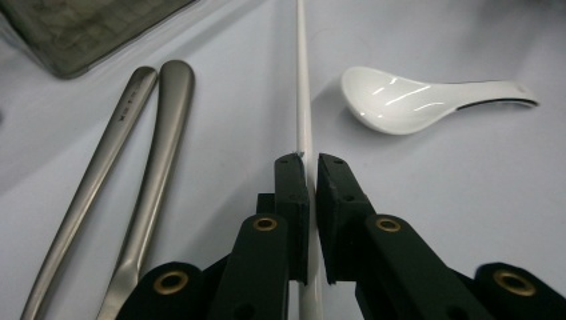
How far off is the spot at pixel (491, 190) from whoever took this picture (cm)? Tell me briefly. Its depth is about 14.7 centimeters.
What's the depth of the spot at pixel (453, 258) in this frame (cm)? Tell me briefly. 12.8 centimeters from the camera.
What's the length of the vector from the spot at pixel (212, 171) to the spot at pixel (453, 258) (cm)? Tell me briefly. Approximately 11.5 centimeters.
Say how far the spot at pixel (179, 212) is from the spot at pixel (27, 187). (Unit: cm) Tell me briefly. Around 6.5 centimeters.
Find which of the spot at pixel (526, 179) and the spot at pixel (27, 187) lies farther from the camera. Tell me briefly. The spot at pixel (526, 179), by depth.
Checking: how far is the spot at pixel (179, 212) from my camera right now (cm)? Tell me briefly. Roughly 12.4 centimeters from the viewpoint.
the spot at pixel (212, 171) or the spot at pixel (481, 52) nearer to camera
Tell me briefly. It's the spot at pixel (212, 171).
